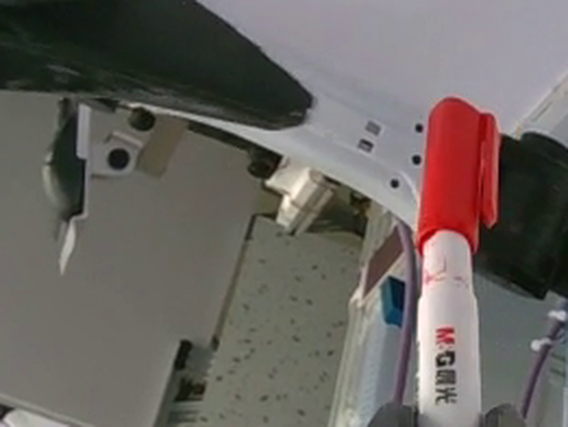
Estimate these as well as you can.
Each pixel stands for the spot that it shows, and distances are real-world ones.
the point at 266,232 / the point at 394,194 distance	2.41 metres
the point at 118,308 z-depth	2.65 metres
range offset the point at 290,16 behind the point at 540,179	0.36 metres
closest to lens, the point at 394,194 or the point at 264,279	the point at 394,194
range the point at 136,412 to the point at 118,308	0.31 metres
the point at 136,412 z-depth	2.48 metres
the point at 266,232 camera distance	2.94 metres
